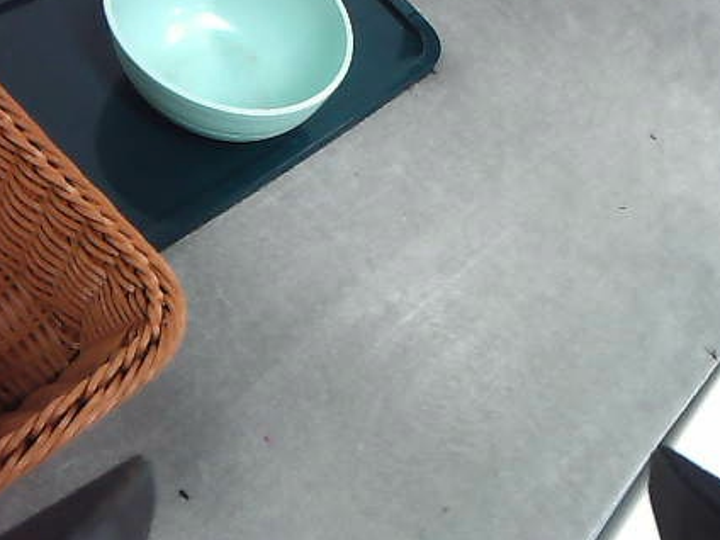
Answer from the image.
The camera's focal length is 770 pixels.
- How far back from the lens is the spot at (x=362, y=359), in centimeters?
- Approximately 39.1 centimeters.
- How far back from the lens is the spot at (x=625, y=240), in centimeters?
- Approximately 48.4 centimeters.
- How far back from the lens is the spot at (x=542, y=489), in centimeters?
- Approximately 38.9 centimeters.
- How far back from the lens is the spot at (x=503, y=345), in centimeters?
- Approximately 42.0 centimeters.
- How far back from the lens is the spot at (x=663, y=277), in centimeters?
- Approximately 47.9 centimeters.
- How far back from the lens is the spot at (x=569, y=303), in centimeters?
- Approximately 44.8 centimeters.
